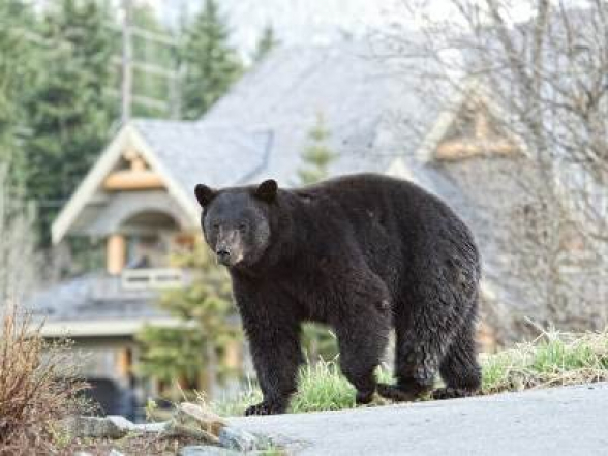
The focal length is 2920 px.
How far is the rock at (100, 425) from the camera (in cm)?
1539.8
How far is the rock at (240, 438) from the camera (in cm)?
1468.0
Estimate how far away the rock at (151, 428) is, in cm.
1560.9
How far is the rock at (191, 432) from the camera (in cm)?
1490.2
